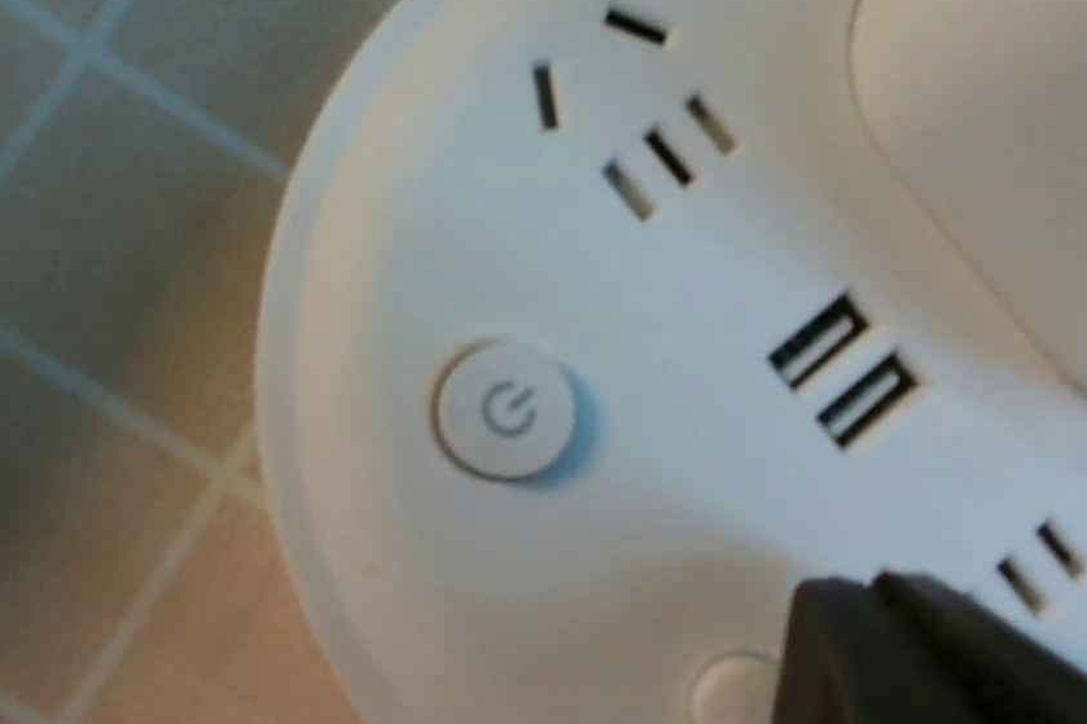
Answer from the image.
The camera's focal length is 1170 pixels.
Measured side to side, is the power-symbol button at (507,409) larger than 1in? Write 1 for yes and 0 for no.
0
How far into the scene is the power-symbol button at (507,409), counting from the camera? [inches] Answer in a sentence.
Judging by eye, the power-symbol button at (507,409) is 5.0in from the camera.
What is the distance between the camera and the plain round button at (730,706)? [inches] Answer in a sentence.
From where the picture was taken, the plain round button at (730,706) is about 5.0in away.
